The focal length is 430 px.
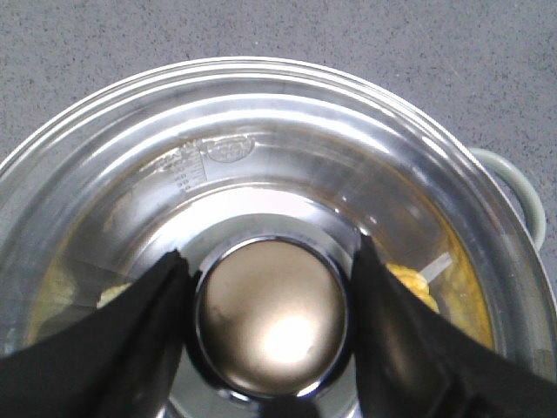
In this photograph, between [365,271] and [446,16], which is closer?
[365,271]

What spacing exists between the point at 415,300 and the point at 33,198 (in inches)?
5.62

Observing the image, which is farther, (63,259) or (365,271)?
(63,259)

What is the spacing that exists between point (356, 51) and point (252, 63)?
0.866ft

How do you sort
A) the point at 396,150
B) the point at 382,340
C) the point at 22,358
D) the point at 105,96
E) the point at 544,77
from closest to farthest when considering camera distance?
the point at 22,358 → the point at 382,340 → the point at 105,96 → the point at 396,150 → the point at 544,77

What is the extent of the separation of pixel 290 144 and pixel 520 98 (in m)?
0.308

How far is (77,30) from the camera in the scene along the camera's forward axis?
0.402 m

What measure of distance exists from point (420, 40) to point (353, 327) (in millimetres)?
385

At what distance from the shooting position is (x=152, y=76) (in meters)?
0.170

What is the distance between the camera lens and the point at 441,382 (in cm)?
7.0

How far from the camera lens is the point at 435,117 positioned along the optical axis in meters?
0.390

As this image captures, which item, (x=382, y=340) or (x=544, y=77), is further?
(x=544, y=77)

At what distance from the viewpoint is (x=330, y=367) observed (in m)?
0.102

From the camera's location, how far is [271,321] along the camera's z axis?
0.341 ft

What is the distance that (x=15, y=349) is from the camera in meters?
0.169

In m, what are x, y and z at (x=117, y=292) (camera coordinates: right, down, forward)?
(-0.076, 0.048, 0.202)

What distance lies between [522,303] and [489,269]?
0.017 meters

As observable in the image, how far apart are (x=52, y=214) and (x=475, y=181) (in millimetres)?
171

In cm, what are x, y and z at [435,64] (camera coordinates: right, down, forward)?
(15.1, -12.1, 41.4)

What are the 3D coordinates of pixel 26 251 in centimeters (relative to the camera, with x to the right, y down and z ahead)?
(-9.8, 2.4, 16.7)

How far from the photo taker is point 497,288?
18.2 centimetres

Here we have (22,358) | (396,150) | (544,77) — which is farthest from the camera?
(544,77)

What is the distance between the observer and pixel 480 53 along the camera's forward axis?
1.387ft
